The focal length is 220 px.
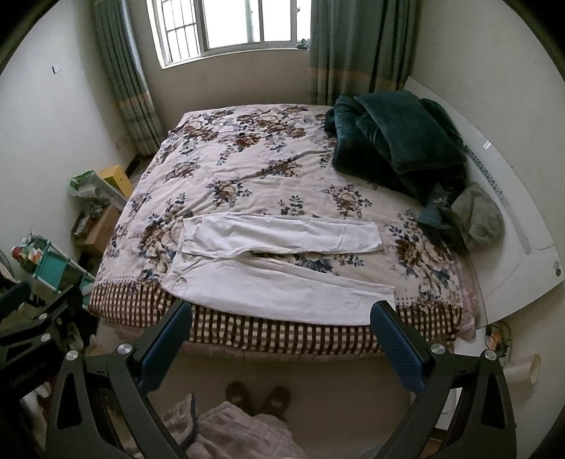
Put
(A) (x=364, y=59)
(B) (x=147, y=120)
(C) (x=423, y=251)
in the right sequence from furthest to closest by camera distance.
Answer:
1. (B) (x=147, y=120)
2. (A) (x=364, y=59)
3. (C) (x=423, y=251)

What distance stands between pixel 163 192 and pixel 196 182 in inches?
7.30

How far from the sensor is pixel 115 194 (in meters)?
1.343

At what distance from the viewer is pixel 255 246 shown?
31.01 inches

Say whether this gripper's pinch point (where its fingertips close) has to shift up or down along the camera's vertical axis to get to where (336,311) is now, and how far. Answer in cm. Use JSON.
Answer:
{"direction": "down", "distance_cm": 19.7}

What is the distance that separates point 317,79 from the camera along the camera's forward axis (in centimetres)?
137.7

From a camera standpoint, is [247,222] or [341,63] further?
[341,63]

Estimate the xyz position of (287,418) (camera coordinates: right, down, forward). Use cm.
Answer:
(2.9, 85.8, 77.5)

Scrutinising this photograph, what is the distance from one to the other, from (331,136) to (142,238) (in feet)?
3.856

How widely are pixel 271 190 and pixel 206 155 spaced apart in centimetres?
50.2

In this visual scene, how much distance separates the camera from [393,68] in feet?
3.832

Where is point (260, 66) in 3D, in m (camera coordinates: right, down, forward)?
(-0.169, -1.376, 1.340)

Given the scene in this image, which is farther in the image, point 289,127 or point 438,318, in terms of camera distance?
point 289,127

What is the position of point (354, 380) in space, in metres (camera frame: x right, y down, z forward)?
(0.361, 0.705, 0.869)

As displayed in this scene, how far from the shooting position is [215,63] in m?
1.288

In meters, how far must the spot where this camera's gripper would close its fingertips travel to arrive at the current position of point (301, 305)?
0.574

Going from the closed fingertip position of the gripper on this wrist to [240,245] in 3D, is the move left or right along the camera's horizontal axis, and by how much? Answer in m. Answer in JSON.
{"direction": "left", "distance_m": 0.153}

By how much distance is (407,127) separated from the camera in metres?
0.811

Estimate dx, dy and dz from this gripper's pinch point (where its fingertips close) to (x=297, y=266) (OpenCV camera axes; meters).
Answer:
(0.052, 0.061, 0.621)

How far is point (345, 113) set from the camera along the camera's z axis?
41.69 inches

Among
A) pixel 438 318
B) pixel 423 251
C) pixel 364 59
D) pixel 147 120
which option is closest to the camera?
pixel 438 318

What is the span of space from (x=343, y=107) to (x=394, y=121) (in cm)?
36.1

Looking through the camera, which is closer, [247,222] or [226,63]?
[247,222]

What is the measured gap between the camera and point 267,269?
2.444 ft

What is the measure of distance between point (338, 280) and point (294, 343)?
260 mm

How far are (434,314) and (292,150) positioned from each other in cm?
104.3

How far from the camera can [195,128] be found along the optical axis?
1339 millimetres
